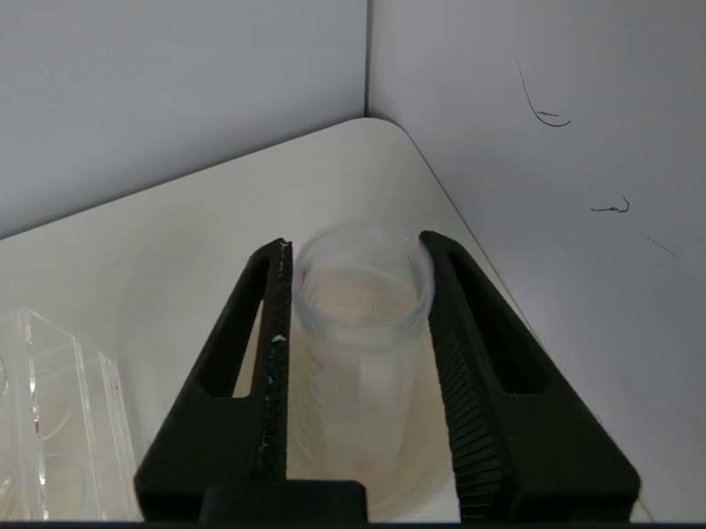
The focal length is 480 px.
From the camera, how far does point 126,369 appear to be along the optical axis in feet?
0.754

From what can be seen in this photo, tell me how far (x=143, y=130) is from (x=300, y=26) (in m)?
0.103

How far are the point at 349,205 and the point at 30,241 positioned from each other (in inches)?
7.39

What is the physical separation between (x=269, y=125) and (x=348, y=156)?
0.055 meters

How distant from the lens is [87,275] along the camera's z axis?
0.833 feet

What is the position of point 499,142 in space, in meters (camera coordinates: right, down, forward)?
(0.059, -0.050, 0.200)

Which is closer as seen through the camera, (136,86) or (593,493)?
(593,493)

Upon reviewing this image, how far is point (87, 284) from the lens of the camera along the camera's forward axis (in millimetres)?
251

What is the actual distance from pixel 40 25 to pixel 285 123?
0.463 ft

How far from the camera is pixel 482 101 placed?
200mm

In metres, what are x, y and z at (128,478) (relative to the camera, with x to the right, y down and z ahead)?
(-0.099, 0.094, 0.201)

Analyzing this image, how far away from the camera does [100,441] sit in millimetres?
204

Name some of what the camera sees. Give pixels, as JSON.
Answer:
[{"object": "empty clear test tube", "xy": [358, 331]}]

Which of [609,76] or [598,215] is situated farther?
[598,215]

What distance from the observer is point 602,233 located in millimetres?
164

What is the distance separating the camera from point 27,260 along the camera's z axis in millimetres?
260

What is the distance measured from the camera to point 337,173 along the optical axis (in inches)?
11.25

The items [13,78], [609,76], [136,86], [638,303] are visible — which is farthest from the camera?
[136,86]
